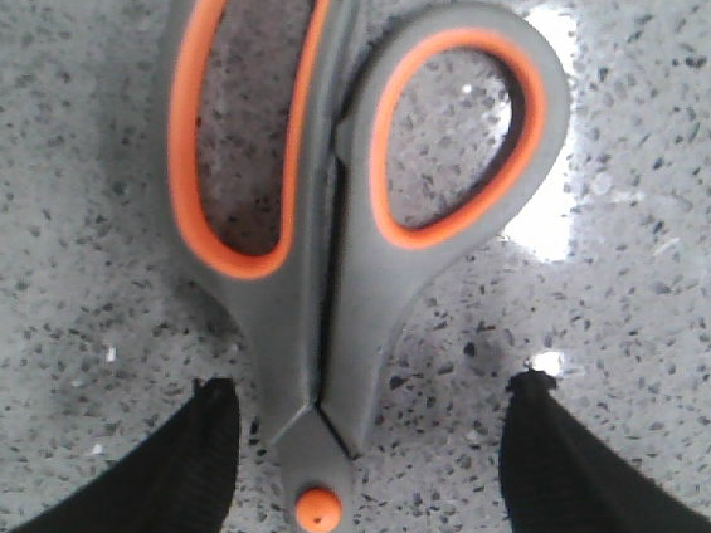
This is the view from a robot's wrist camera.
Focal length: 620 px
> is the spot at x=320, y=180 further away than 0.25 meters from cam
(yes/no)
no
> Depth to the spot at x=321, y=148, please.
It's about 12.0 centimeters away.
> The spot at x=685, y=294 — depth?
Looks like 13.2 centimeters.
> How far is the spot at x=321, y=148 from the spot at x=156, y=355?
Roughly 6.1 centimeters.
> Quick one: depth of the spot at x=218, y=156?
I'd estimate 13.1 centimeters.
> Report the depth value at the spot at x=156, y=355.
Roughly 14.1 centimeters from the viewpoint.
